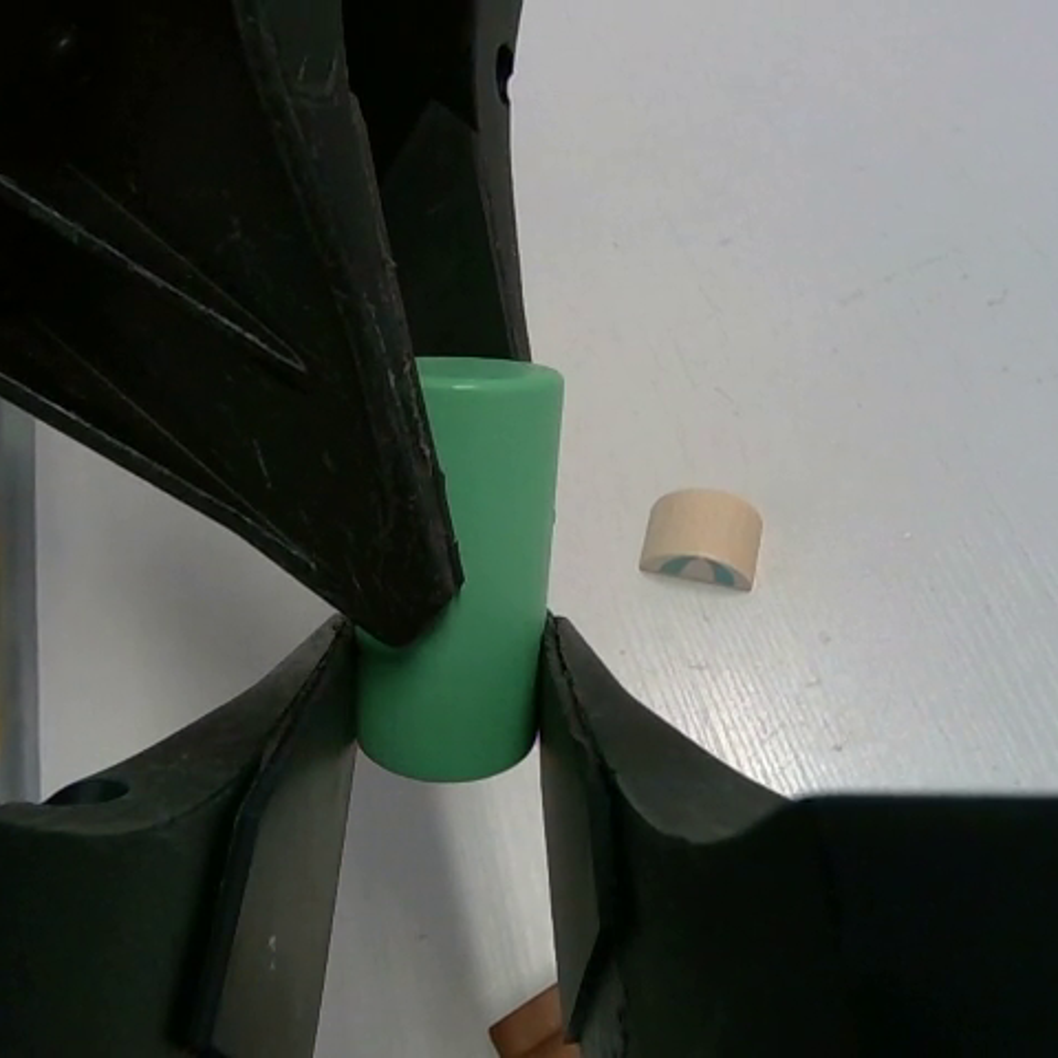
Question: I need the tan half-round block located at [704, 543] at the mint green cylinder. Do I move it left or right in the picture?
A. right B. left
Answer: B

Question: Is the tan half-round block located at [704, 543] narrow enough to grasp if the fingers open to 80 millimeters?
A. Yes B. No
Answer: A

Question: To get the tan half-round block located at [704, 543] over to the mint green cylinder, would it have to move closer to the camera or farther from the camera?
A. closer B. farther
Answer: A

